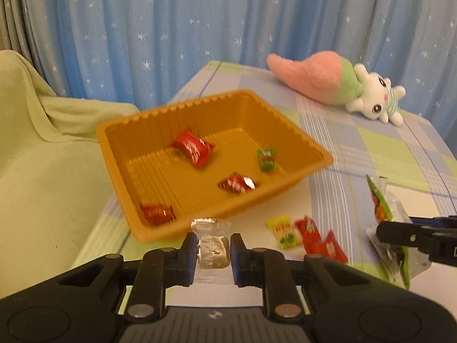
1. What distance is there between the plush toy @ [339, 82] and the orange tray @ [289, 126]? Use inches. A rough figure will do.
10 inches
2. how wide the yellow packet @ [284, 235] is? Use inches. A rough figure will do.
1 inch
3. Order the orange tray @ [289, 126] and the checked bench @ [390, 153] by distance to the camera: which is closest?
the orange tray
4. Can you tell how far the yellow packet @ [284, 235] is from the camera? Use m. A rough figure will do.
0.29 metres
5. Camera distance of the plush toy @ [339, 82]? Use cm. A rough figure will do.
49 centimetres
